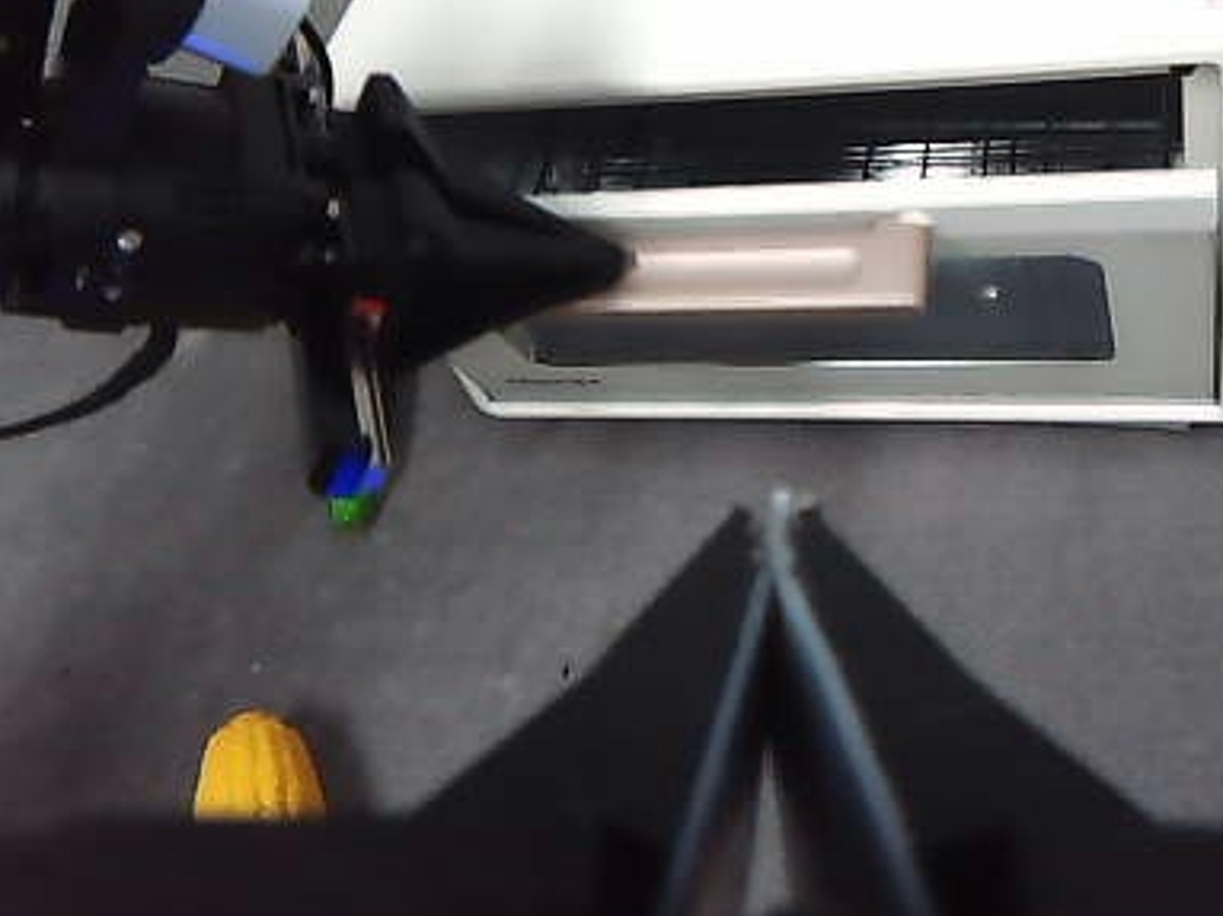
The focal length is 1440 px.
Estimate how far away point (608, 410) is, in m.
0.585
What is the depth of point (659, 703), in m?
0.091
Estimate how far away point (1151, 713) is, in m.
0.486
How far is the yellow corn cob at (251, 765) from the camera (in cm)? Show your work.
Actual size ≈ 3.6 cm
Edge pixels: (202, 765), (311, 765)
Size in pixels = 311 - 202 = 109 px
Distance = focal length · actual size / size in pixels = 1440 · 3.6 / 109 = 47.6 cm
